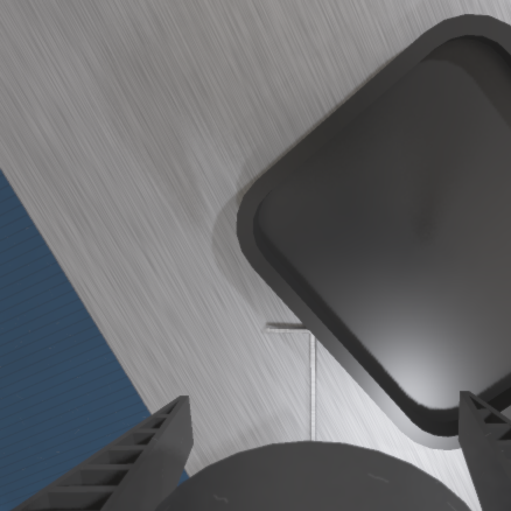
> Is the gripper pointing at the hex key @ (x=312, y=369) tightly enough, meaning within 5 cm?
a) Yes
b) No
a
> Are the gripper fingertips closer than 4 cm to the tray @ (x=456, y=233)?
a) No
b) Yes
a
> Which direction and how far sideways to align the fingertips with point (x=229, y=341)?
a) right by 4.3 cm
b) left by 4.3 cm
b
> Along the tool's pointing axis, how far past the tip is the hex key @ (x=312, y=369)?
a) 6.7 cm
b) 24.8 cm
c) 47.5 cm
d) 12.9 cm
a
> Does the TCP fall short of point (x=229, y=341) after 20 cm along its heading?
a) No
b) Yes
a
